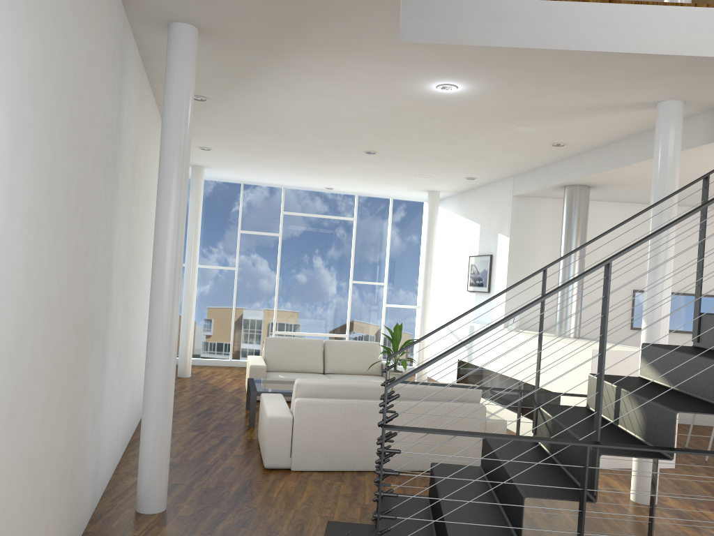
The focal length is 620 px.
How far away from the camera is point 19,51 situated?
150 centimetres

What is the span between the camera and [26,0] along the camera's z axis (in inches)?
59.9

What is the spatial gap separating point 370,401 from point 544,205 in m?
3.40

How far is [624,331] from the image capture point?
629 centimetres

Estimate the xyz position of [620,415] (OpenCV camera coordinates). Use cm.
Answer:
(110, 55, 259)

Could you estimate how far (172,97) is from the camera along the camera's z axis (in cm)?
302

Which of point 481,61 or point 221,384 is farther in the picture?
point 221,384

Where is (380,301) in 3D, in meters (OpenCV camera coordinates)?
(0.33, 0.24, 8.62)

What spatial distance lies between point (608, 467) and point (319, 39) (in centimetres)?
347

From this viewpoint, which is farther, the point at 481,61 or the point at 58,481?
the point at 481,61

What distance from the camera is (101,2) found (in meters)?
2.39

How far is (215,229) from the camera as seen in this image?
26.5 ft

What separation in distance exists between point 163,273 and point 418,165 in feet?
11.9

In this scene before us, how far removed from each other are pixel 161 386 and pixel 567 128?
327 centimetres

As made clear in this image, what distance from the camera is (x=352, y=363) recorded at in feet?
21.7

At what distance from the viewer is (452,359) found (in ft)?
22.3

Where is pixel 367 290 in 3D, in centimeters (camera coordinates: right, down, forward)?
(15, 9, 857)

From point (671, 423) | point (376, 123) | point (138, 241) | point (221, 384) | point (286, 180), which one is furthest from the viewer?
point (286, 180)

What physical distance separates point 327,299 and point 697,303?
5.84 m

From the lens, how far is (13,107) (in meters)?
1.48

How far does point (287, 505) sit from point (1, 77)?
8.27ft

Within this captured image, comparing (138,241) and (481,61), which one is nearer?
(481,61)

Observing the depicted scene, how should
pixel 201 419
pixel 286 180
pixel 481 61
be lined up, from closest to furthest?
pixel 481 61 < pixel 201 419 < pixel 286 180
